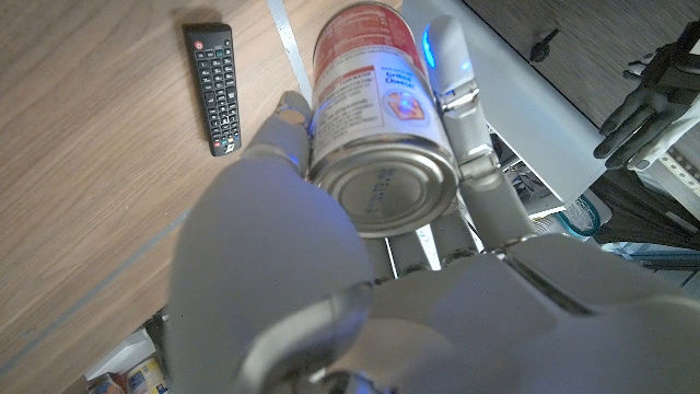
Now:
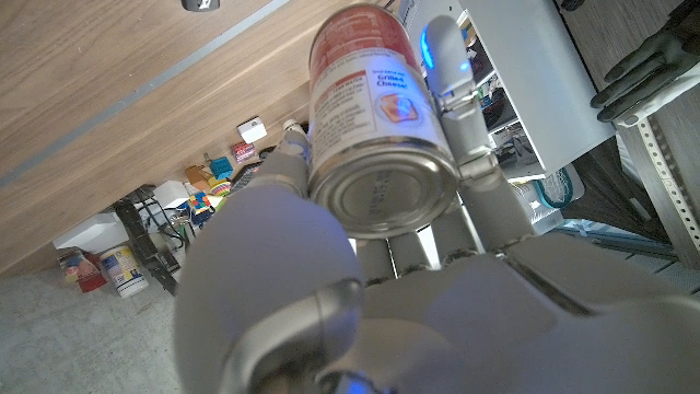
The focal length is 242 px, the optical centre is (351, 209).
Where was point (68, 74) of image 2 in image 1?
[115, 227]
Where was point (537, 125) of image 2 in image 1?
[538, 159]
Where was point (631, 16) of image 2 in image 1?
[598, 56]
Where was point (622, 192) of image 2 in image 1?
[654, 207]
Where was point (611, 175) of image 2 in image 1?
[635, 193]
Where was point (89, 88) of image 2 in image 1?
[131, 232]
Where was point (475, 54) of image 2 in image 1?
hidden
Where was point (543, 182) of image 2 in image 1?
[564, 213]
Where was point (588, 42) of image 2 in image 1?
[566, 82]
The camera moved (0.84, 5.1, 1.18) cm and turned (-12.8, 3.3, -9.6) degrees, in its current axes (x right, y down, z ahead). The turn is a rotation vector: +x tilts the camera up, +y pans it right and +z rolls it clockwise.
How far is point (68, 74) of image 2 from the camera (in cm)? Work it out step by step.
Same point in image 1: (115, 227)
Lens distortion: small, but non-square pixels can throw off triangulation
Depth ~ 32.9 cm
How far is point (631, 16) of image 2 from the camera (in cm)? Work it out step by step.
Same point in image 1: (598, 56)
Lens distortion: small, but non-square pixels can throw off triangulation
Depth ~ 100.4 cm
